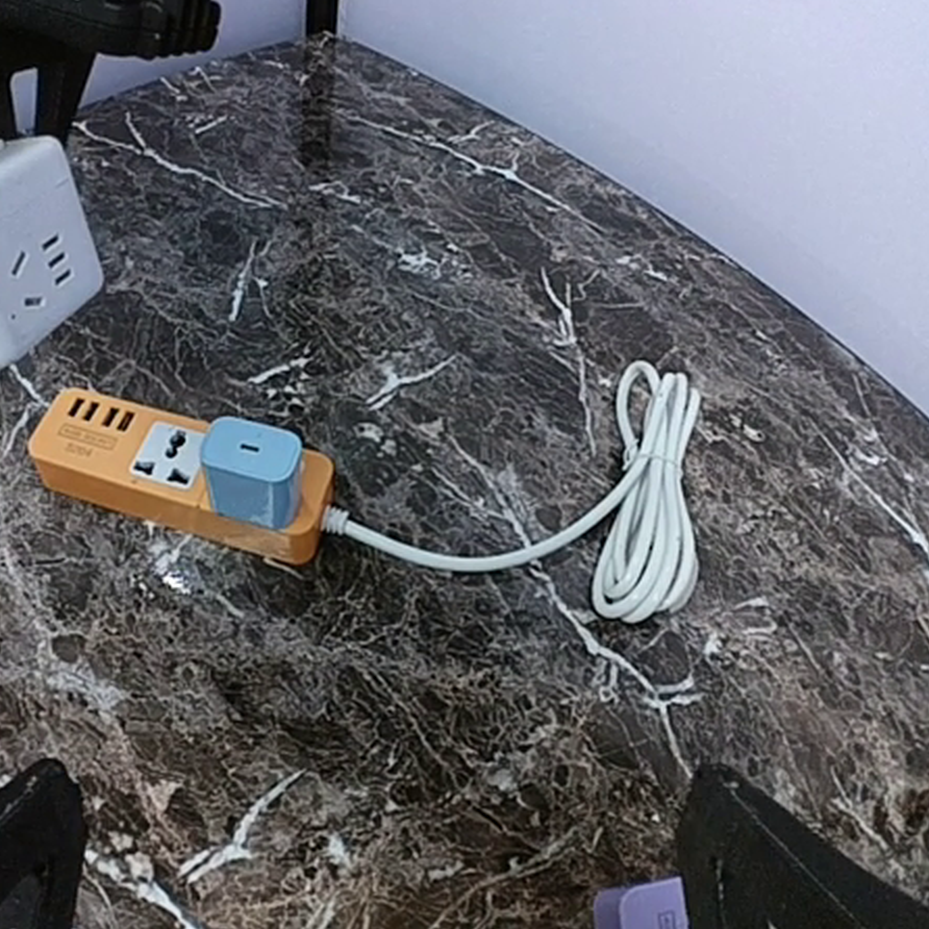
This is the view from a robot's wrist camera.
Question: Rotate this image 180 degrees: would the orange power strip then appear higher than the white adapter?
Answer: yes

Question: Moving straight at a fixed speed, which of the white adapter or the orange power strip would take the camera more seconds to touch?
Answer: the orange power strip

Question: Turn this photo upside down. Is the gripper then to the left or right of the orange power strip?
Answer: left

